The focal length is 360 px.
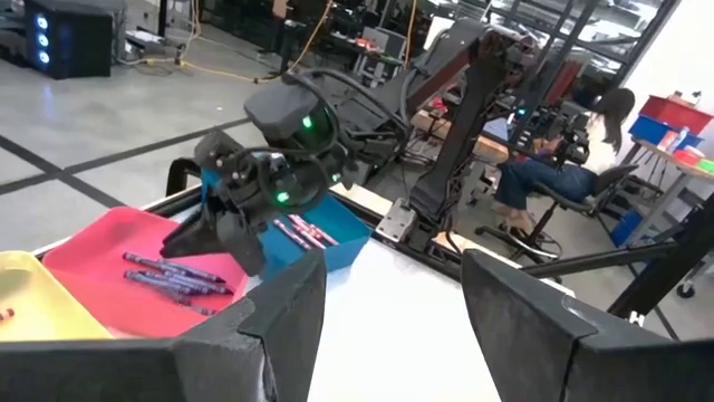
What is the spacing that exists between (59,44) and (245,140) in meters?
1.431

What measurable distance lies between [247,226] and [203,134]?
103.27 inches

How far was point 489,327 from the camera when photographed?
0.286 feet

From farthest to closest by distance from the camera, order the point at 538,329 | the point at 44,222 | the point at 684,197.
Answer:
the point at 684,197 > the point at 44,222 > the point at 538,329

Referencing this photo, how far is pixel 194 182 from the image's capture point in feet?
2.204

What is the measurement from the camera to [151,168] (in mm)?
2098

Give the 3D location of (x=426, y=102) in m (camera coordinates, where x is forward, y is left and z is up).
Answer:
(0.494, -0.091, 0.140)

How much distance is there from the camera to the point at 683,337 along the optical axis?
2627mm

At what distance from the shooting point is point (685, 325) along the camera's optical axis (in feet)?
9.292

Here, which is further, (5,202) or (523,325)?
(5,202)

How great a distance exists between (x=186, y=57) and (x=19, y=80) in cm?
195.8

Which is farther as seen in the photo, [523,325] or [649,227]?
[649,227]

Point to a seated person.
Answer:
(549,174)

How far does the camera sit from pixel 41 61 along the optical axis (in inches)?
101.81

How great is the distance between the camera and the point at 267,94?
34.6 cm

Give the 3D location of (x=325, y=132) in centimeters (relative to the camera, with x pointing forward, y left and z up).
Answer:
(36.3, 3.5, 7.3)

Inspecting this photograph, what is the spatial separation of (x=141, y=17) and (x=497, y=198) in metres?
4.130

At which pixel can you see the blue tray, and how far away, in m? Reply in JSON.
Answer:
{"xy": [307, 232], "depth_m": 0.642}

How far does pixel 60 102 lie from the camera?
2.378 m
